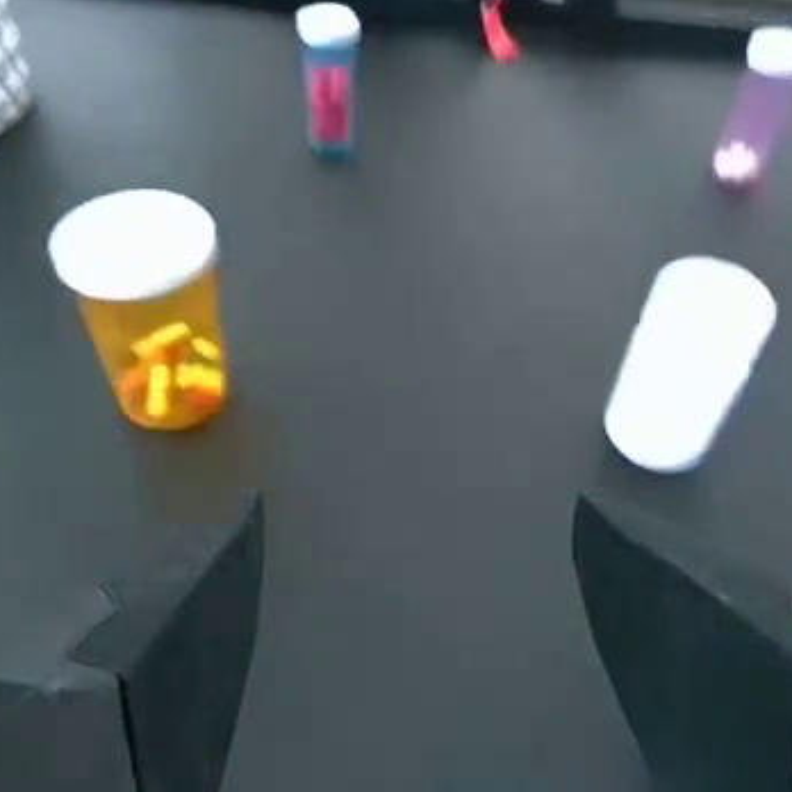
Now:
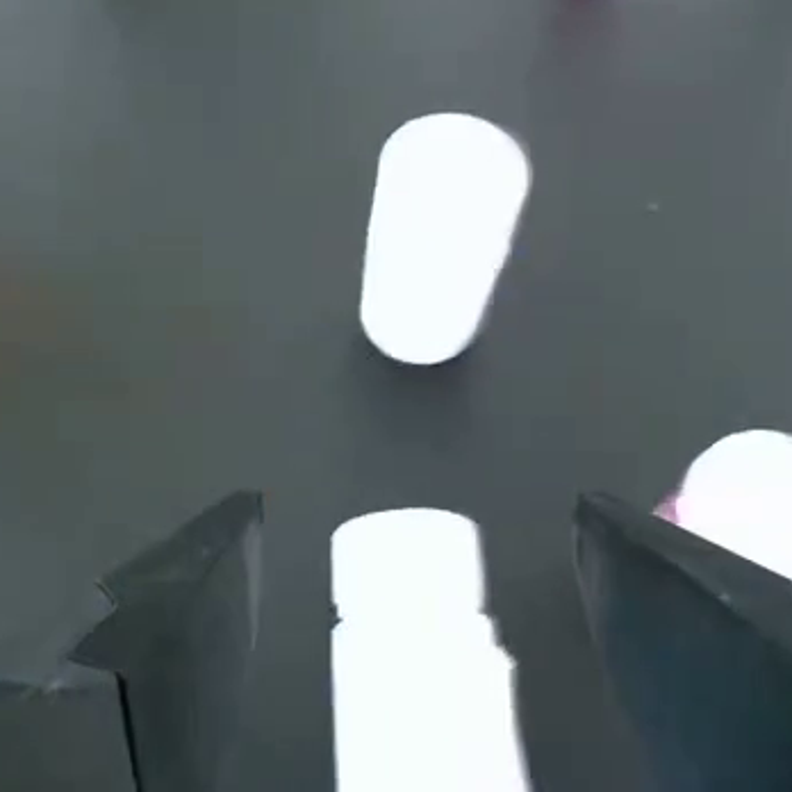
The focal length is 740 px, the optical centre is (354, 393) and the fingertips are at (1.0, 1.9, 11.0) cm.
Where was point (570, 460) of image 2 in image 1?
out of view
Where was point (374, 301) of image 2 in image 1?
[618, 412]
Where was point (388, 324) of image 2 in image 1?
[630, 430]
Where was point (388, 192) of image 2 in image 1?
[651, 322]
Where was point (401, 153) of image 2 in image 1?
[667, 290]
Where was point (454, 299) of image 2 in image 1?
[695, 410]
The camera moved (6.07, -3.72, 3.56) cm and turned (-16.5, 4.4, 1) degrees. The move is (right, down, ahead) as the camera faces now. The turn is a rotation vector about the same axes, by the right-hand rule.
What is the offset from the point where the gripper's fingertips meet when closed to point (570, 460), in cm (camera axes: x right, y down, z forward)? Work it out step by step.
Same point in image 1: out of view, so can't triangulate
Depth ≈ 20.0 cm
Right of the camera = (x - centre x) × depth / focal length = (570 - 354) × 20.0 / 740 = 5.8 cm
Down from the camera = (y - centre y) × depth / focal length = (460 - 393) × 20.0 / 740 = 1.8 cm
Offset = (right, down, depth) - fingertips = (5.8, 1.8, 20.0) - (1.0, 1.9, 11.0) = (4.8, -0.1, 9.0) cm
Between the fingers? no
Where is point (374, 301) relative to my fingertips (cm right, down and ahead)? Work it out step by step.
Same point in image 1: (618, 412)
Lens distortion: small
With the camera's turn undone = (618, 412) rotated by (16.5, -4.4, -1) degrees = (562, 192)
Disparity in x = 562 - 374 = 188 px
Pixels from centre = 562 - 354 = 208 px
Depth = (focal length × move right - pixels from centre × move ahead) / disparity = (740 × 6.07 - 208 × 3.56) / 188 = (4491.8 - 740.48) / 188 = 3751.32 / 188 = 20.0 cm
Right of the camera = (x - centre x) × depth / focal length = (374 - 354) × 20.0 / 740 = 0.5 cm
Down from the camera = (y - centre y) × depth / focal length = (301 - 393) × 20.0 / 740 = -2.5 cm
Offset = (right, down, depth) - fingertips = (0.5, -2.5, 20.0) - (1.0, 1.9, 11.0) = (-0.5, -4.4, 9.0) cm
Between the fingers? no
